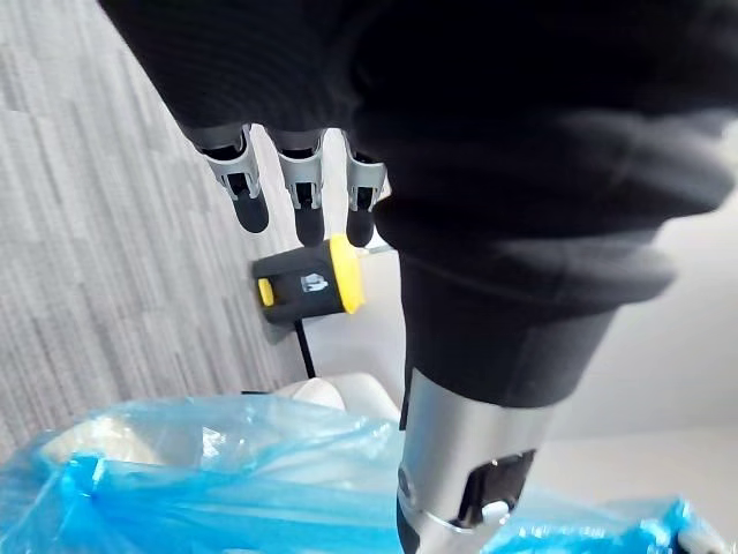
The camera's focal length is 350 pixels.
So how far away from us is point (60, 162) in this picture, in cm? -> 77.5 cm.
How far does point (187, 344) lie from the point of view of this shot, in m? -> 1.047 m.
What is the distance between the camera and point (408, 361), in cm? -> 7.8 cm.
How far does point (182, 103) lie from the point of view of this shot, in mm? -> 71 mm.
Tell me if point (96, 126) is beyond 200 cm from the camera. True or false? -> False.
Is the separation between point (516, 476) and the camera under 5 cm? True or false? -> False.
